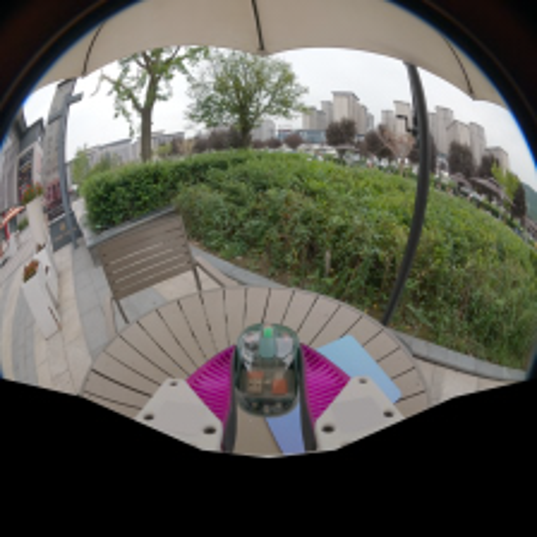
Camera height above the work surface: 387 millimeters
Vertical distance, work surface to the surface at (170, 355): 0 millimeters
